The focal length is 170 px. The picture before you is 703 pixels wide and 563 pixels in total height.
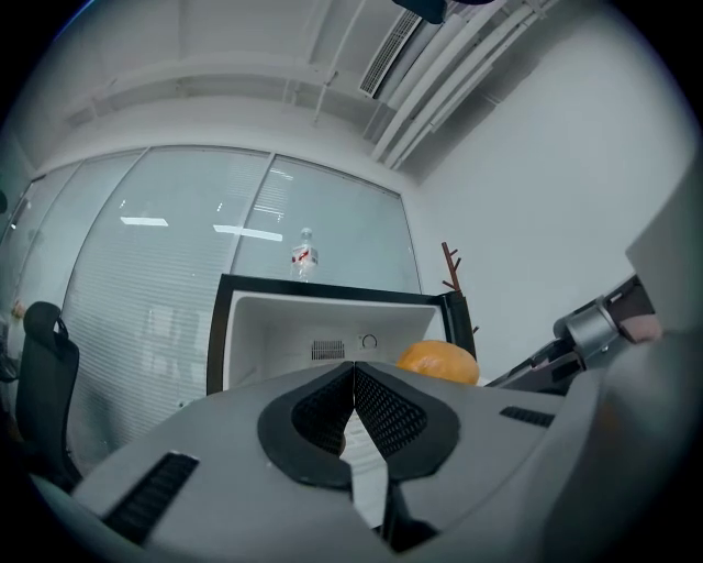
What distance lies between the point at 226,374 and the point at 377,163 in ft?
5.742

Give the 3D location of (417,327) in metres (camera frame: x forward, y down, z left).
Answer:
(0.353, 0.106, -0.148)

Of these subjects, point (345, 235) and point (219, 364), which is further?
point (345, 235)

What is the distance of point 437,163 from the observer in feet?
4.090

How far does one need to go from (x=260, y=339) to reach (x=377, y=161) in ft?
5.570

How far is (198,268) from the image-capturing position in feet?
1.899

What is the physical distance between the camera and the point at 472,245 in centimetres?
95.1

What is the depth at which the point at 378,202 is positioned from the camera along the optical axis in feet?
3.797

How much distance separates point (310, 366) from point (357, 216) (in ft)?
3.020

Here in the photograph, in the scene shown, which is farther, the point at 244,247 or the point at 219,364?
the point at 244,247

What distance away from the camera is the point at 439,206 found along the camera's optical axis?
1.231 metres

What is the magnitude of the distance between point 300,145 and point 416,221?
3.653ft

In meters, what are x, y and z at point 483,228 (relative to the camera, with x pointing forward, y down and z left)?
(0.879, -0.339, -0.847)

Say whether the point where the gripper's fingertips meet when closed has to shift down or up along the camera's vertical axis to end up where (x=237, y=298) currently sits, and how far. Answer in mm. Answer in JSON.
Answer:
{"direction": "up", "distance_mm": 30}

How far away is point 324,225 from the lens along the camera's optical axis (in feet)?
2.959

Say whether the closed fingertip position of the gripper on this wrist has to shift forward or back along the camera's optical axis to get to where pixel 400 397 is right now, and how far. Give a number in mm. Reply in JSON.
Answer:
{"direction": "back", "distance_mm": 44}

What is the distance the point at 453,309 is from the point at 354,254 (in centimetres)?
67.8

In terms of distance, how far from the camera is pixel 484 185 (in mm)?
852

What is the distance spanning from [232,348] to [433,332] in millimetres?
350

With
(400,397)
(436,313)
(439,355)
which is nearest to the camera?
(400,397)

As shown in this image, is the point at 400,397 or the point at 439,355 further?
the point at 439,355

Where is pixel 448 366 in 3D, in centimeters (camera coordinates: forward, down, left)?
(13.7, 8.4, -9.3)

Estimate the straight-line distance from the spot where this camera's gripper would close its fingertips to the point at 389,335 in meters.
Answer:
0.361

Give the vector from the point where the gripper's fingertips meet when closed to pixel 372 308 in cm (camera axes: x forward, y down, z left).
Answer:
(16.5, -0.6, -2.6)

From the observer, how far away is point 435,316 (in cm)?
31.9

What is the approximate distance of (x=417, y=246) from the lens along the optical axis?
1.138 m

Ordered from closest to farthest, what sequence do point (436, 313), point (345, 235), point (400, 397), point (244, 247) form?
1. point (400, 397)
2. point (436, 313)
3. point (244, 247)
4. point (345, 235)
